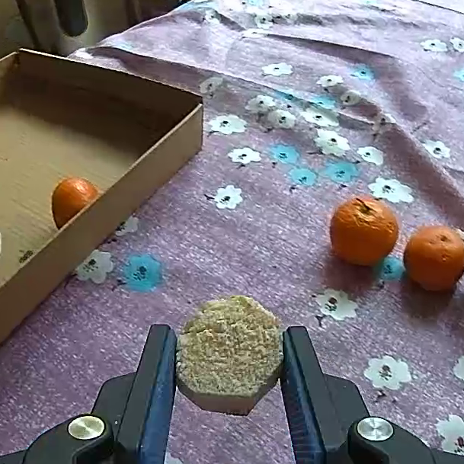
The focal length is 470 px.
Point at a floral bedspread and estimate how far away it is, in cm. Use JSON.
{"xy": [427, 91], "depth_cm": 35.6}
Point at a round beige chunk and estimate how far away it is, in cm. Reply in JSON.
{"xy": [228, 360], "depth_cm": 11.4}
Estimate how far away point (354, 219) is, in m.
0.229
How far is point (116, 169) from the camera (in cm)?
30.7
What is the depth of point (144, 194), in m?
0.282
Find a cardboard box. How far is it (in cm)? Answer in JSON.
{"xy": [37, 119], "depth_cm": 35.6}
